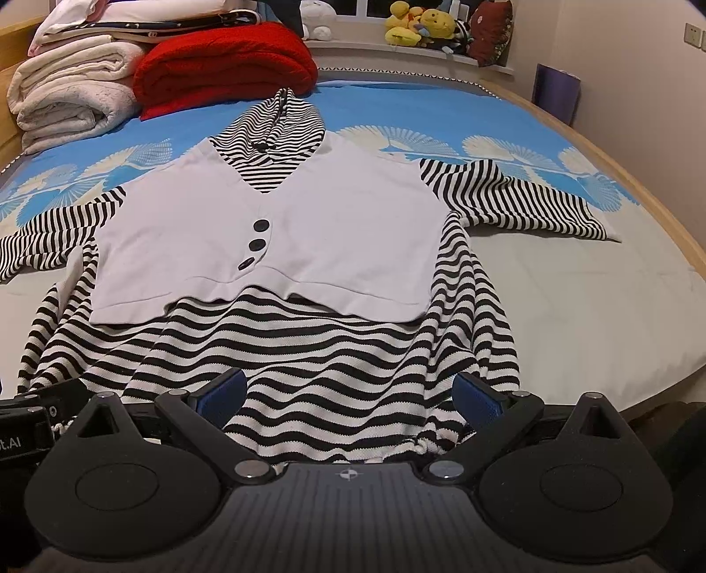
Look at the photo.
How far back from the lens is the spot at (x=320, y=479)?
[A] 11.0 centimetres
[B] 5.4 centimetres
[B]
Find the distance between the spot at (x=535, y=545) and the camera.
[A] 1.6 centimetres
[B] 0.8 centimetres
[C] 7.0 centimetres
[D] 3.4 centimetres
[D]
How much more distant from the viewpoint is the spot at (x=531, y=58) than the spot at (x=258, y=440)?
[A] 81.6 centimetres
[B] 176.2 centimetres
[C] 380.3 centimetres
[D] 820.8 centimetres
[A]
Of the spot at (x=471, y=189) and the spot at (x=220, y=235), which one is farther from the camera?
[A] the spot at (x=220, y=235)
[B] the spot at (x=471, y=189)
[B]
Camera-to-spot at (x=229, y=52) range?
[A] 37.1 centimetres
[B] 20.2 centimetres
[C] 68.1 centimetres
[C]
